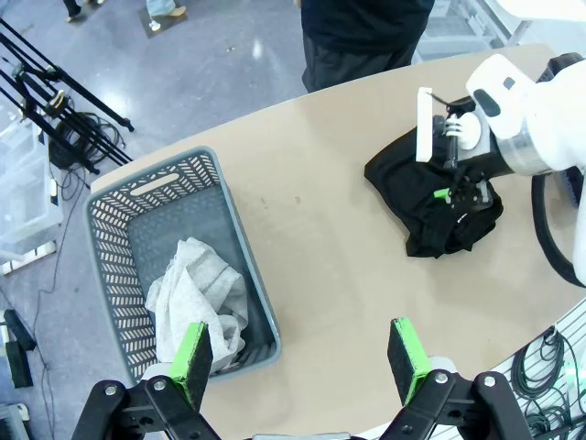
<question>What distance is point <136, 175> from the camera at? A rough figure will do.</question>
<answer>~44 cm.</answer>
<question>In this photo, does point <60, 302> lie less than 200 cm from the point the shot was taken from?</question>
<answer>Yes.</answer>
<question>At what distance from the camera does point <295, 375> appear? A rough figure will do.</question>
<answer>~49 cm.</answer>
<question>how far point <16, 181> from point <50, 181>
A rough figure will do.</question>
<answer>~42 cm.</answer>
